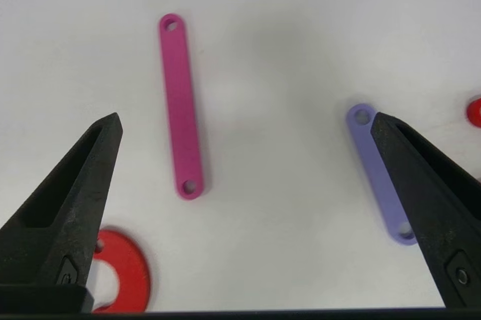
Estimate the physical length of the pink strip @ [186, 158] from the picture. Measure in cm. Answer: 13.7 cm
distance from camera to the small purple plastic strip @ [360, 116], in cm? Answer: 20.1 cm
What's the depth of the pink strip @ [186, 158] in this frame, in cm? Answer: 22.2 cm
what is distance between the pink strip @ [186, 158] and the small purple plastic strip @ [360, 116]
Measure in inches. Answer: 4.6 in
